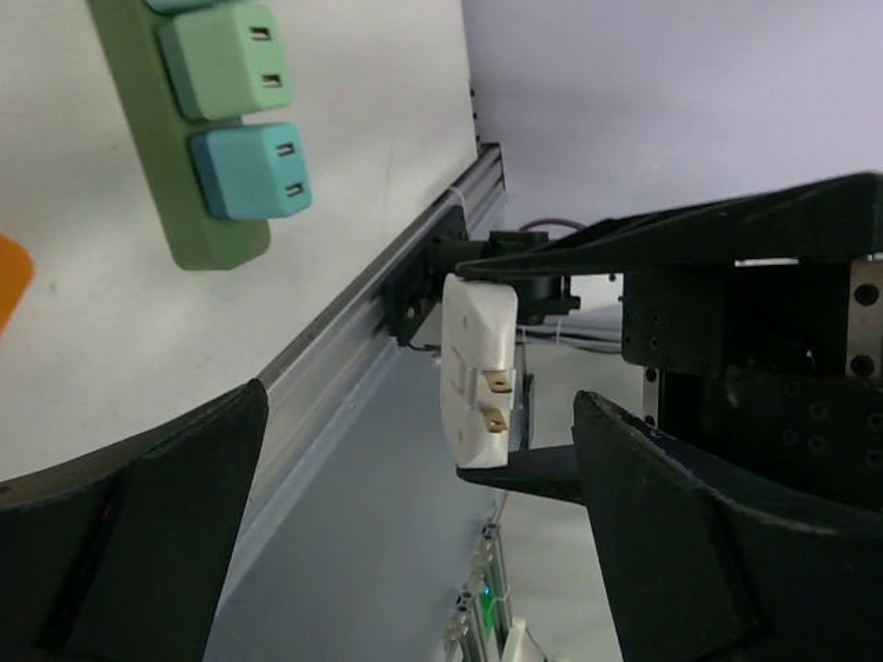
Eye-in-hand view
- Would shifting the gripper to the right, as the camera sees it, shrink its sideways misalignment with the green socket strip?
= no
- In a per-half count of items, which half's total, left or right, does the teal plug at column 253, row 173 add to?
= left
